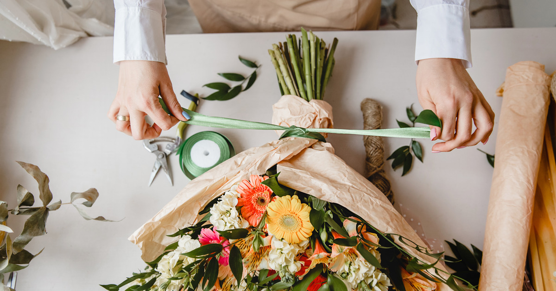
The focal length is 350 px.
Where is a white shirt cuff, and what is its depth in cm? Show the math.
Pixel: (444, 33)
Edge pixels: (426, 8), (467, 67)
Apparent size = sqrt((467 - 426)**2 + (67 - 8)**2) = 72 px
True size ~ 10.4 cm
Distance = focal length * true size / apparent size = 350 * 10.4 / 72 = 50.6 cm
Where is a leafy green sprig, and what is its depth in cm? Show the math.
Pixel: (413, 144)
Edge pixels: (401, 174), (426, 110)
Apparent size = sqrt((426 - 401)**2 + (174 - 110)**2) = 69 px
True size ~ 13.1 cm
Distance = focal length * true size / apparent size = 350 * 13.1 / 69 = 66.4 cm
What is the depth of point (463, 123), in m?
0.490
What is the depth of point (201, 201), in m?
0.524
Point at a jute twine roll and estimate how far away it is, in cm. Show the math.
Pixel: (375, 148)
Edge pixels: (367, 98), (391, 202)
Apparent size = sqrt((391 - 367)**2 + (202 - 98)**2) = 107 px
True size ~ 19.8 cm
Distance = focal length * true size / apparent size = 350 * 19.8 / 107 = 64.8 cm
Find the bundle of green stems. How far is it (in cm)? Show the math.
Pixel: (303, 65)
Edge pixels: (301, 28), (306, 100)
Apparent size = sqrt((306 - 301)**2 + (100 - 28)**2) = 72 px
True size ~ 13.5 cm
Distance = focal length * true size / apparent size = 350 * 13.5 / 72 = 65.6 cm
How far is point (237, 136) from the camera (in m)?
0.698
